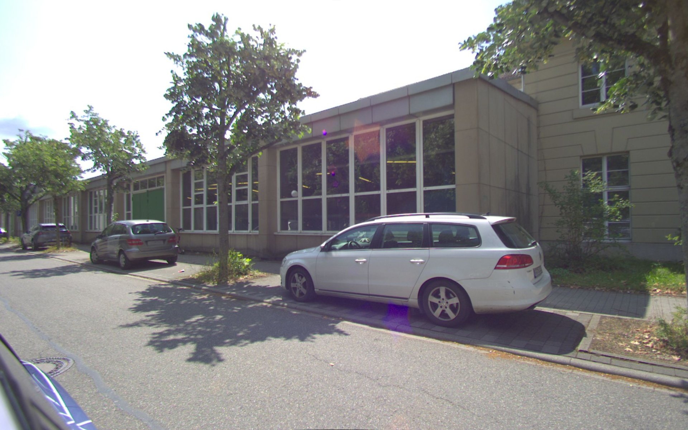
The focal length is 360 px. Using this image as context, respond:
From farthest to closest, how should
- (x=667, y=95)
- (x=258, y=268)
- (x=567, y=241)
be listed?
(x=258, y=268), (x=567, y=241), (x=667, y=95)

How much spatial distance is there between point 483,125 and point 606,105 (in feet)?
9.57

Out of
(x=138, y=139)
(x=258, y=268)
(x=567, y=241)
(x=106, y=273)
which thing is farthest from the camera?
(x=138, y=139)

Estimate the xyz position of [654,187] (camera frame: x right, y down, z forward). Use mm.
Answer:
(9402, -763, 10652)

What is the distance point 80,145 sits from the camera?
14205mm

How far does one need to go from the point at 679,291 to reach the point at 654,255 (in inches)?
224

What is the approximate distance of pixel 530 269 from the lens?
435 centimetres

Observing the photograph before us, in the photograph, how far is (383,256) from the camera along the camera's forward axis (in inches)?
207

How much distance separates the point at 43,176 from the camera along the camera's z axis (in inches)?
785

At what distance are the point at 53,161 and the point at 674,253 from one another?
26.6m

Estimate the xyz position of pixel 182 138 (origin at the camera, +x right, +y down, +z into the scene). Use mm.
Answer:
(-4633, -2158, 10609)

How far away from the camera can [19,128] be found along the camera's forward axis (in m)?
27.0

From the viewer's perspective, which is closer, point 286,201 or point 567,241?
point 567,241

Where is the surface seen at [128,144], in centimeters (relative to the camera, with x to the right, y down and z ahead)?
(-937, -297, 1589)

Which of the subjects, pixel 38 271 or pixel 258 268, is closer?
pixel 258 268

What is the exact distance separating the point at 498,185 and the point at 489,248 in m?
5.15

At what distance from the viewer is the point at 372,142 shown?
18.9 m

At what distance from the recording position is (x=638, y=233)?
10.9m

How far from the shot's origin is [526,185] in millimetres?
11211

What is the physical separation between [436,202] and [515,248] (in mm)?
6058

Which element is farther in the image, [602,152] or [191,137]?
[602,152]

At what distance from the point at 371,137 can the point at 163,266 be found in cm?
982

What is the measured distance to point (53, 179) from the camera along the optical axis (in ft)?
62.4
